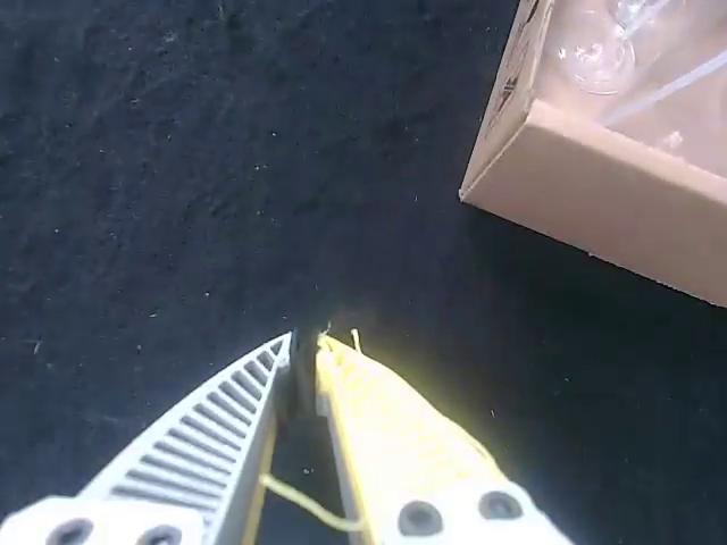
Q1. Tell me whether the spot at pixel column 623, row 327 is closer to the camera than the spot at pixel column 235, row 502.
A1. no

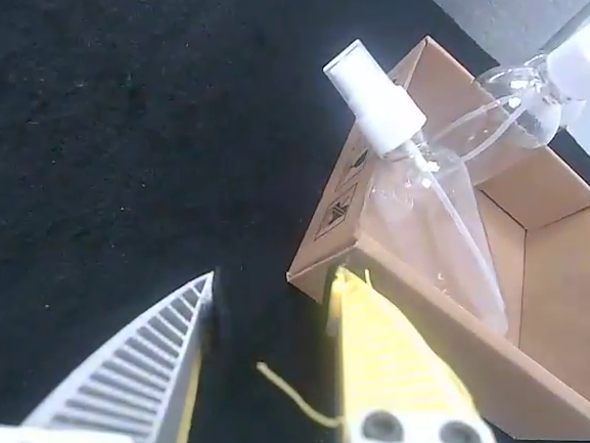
Q2. Tell me whether the spot at pixel column 464, row 97 is closer to the camera than the spot at pixel column 43, row 127.
A2. no

